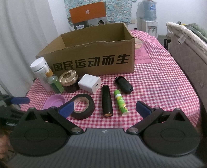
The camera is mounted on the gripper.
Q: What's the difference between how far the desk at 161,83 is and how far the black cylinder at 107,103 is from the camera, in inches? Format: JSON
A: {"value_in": 1.4}
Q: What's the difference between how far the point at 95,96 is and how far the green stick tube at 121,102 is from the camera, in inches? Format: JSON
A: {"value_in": 1.7}
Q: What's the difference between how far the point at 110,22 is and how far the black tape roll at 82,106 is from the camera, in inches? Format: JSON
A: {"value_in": 55.7}
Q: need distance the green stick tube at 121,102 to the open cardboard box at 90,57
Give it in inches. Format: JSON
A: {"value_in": 5.5}
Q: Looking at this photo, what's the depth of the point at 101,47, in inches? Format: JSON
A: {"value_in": 9.0}
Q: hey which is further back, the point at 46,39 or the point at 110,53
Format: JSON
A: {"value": "point at 46,39"}
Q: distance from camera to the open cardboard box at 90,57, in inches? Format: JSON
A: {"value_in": 9.9}
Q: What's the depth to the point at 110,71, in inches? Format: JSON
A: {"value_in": 11.3}
